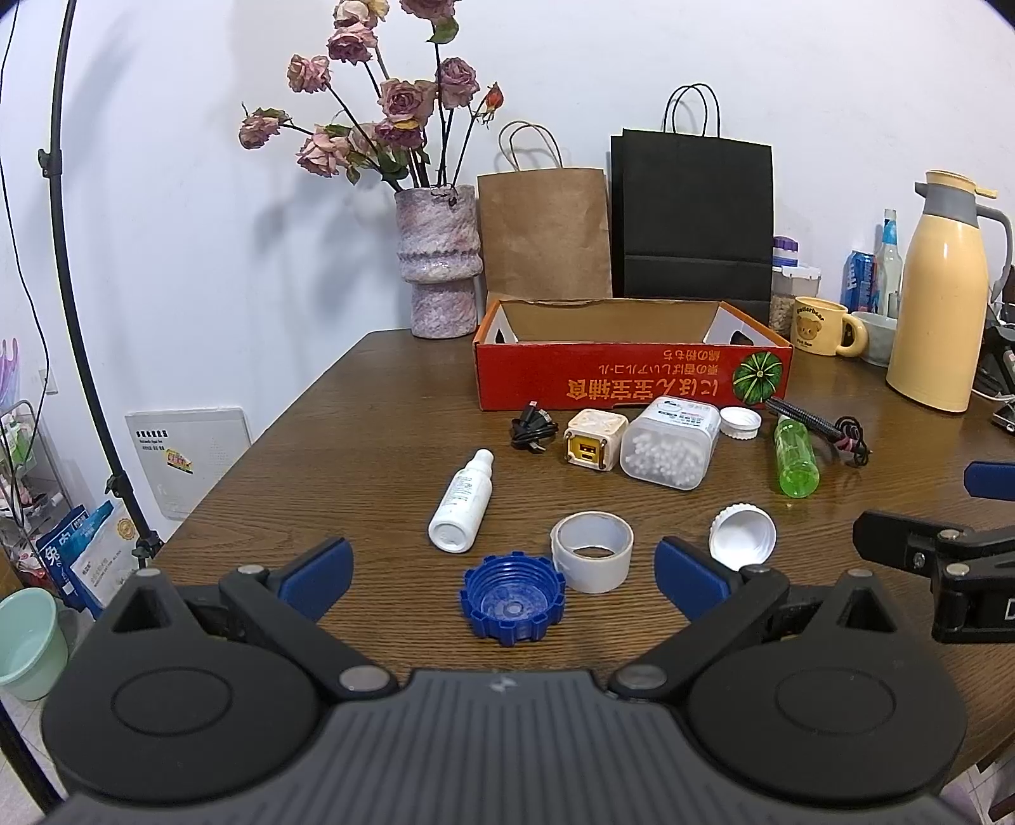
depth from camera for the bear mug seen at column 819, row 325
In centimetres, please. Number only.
61.3

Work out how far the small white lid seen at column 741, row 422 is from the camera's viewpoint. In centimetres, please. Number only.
39.8

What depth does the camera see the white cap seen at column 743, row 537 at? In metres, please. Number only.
0.254

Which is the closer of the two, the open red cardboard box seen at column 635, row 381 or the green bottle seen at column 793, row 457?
green bottle

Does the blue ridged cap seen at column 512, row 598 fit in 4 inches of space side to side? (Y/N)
Y

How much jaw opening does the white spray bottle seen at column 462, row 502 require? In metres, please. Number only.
0.028

